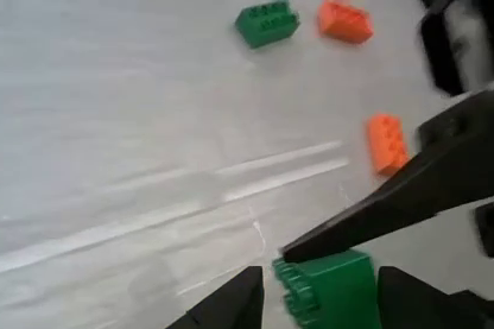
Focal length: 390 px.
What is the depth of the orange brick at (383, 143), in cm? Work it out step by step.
Actual span: about 3.7 cm
Edge pixels: (369, 147), (403, 140)
Span in the image = sqrt((403 - 369)^2 + (147 - 140)^2) = 35 px
Depth = focal length * actual span / span in the image = 390 * 3.7 / 35 = 41.2 cm
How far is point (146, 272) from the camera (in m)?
0.253
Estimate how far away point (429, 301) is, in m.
0.079
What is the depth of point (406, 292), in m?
0.084
